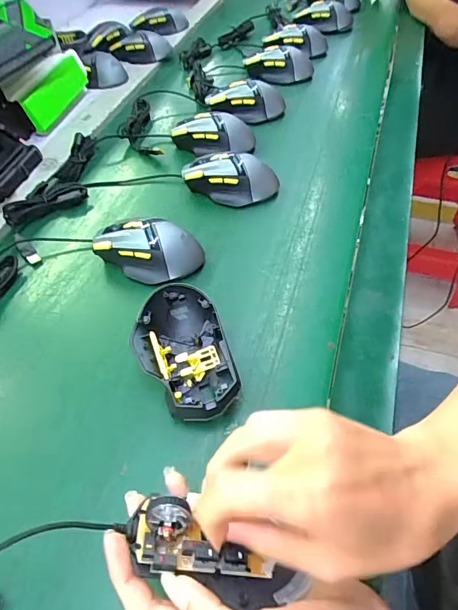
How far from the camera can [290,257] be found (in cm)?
45.6

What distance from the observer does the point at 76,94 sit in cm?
68.5

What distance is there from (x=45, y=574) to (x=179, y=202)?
1.289ft

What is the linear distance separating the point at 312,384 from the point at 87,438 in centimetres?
19.3

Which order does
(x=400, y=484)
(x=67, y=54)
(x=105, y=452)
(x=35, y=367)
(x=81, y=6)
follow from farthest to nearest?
(x=81, y=6), (x=67, y=54), (x=35, y=367), (x=105, y=452), (x=400, y=484)

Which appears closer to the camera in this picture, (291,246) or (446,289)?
(291,246)

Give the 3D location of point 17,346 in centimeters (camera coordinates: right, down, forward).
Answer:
(-19.9, 3.9, 39.5)

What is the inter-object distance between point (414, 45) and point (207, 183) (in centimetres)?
56.2

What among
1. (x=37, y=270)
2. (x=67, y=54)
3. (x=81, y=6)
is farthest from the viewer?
(x=81, y=6)

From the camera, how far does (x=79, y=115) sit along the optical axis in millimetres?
644

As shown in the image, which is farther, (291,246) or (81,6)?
(81,6)

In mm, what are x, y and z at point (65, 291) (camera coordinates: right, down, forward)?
(-170, -14, 439)

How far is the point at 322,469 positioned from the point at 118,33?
2.825 feet

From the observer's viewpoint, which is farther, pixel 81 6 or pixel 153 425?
pixel 81 6

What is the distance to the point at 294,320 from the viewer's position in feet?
1.329

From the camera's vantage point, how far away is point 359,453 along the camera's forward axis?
0.694ft

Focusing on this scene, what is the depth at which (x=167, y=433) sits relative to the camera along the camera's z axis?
1.112 ft

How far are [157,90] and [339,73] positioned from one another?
12.63 inches

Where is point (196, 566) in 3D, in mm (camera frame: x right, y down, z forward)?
(-18, 146, 235)

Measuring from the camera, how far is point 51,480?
32.4 centimetres

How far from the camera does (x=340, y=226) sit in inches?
19.38

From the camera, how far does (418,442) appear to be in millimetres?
244

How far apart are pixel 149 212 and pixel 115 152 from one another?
13.7 cm
